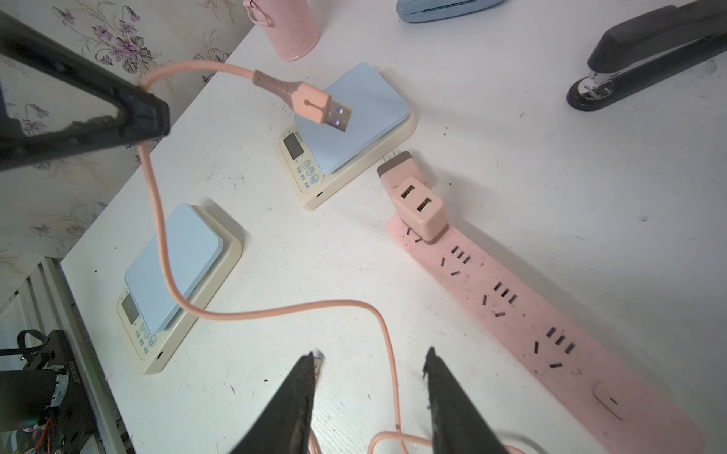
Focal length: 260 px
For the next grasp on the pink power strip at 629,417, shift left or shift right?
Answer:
Right.
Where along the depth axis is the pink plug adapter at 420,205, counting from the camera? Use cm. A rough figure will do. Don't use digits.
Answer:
Twenty centimetres.
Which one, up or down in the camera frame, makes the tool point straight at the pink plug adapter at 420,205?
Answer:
Up.
